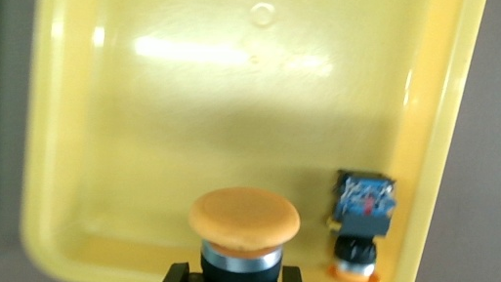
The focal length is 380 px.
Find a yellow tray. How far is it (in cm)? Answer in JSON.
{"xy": [267, 52], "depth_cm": 25.7}
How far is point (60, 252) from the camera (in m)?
0.252
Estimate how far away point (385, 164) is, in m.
0.272
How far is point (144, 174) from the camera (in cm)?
26.9
